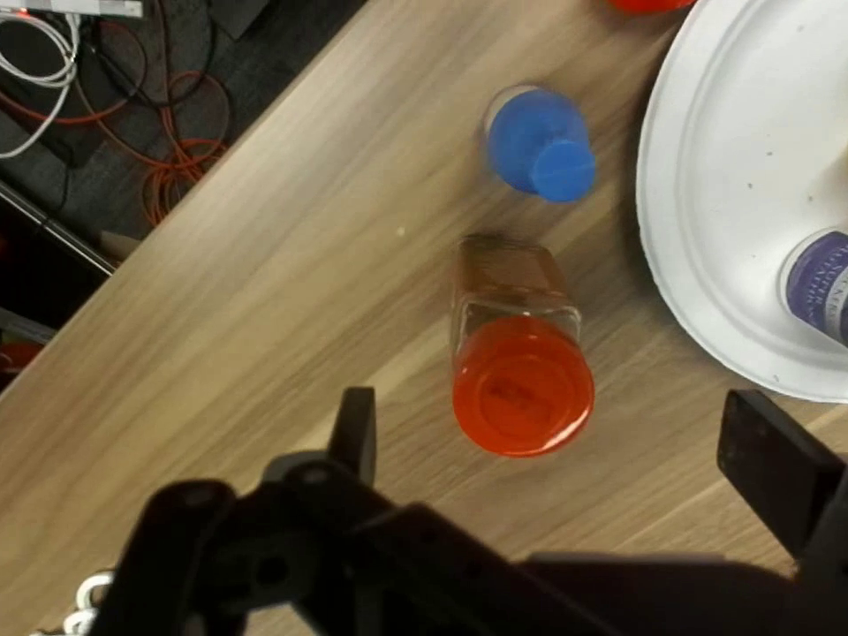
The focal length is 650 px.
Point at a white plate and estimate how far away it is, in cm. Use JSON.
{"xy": [781, 67], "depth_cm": 25.8}
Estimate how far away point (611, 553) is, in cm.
35.7
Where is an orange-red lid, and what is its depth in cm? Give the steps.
Location: (521, 382)
Edges: (453, 386), (593, 386)
Size in the image = 593 − 453 = 140 px
Actual size ≈ 4.3 cm
Depth = focal length × actual size / size in the image = 650 × 4.3 / 140 = 20.0 cm
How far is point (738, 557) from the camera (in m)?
0.361
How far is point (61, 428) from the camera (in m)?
0.335
